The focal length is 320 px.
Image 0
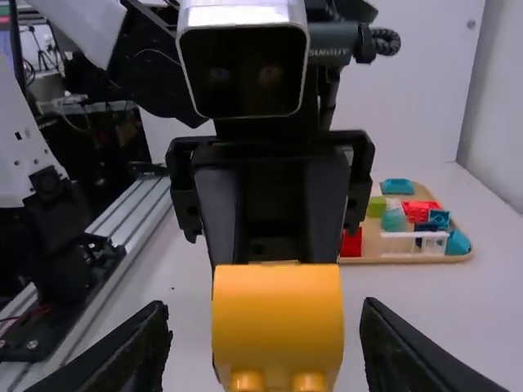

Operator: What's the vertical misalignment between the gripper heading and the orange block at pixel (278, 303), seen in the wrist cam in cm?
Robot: 1.7 cm up
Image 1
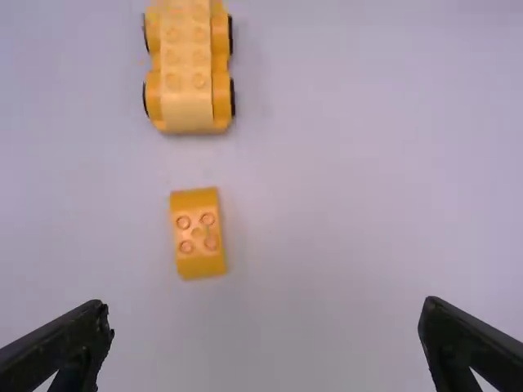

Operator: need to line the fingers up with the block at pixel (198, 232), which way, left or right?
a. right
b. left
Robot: b.
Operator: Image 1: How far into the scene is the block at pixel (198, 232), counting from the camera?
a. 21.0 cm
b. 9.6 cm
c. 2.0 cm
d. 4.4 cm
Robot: a.
